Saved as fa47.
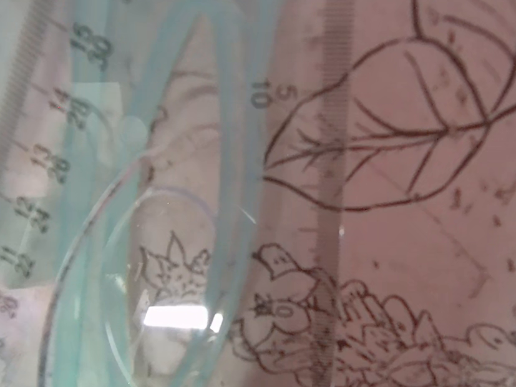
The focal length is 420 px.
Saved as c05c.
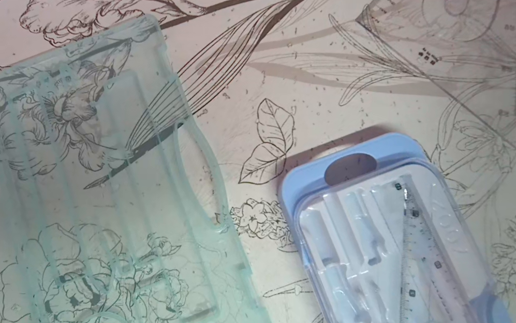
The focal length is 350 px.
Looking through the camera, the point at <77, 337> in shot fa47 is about 0.096 m away.
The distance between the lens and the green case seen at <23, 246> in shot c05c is 0.228 m.
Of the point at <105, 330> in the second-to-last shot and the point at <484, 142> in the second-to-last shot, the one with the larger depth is the point at <105, 330> in the second-to-last shot.
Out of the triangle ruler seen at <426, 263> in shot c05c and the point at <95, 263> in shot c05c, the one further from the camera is the triangle ruler seen at <426, 263> in shot c05c.
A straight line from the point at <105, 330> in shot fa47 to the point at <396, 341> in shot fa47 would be 0.063 m long.
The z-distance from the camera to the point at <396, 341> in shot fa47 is 0.082 m.
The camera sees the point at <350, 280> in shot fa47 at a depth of 0.081 m.
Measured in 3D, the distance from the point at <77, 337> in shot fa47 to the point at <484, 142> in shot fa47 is 0.092 m.
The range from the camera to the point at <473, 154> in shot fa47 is 0.071 m.
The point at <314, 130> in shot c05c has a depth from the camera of 0.293 m.
